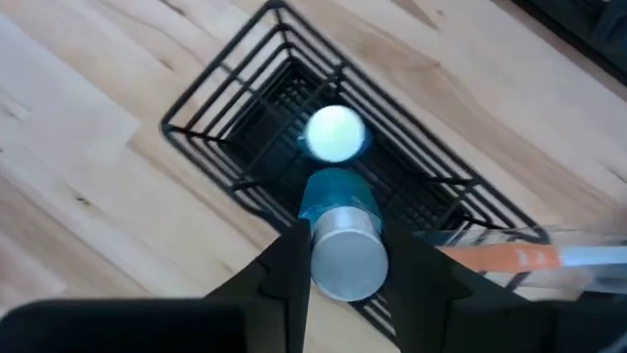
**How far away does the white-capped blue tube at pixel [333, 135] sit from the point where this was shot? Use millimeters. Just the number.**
130

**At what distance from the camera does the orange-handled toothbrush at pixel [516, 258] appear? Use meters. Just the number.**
0.12

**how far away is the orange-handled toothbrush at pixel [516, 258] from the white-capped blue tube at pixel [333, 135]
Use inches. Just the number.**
3

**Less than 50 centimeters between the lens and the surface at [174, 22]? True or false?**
True

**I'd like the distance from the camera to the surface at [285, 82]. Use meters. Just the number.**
0.23

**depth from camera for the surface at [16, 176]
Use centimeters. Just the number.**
24

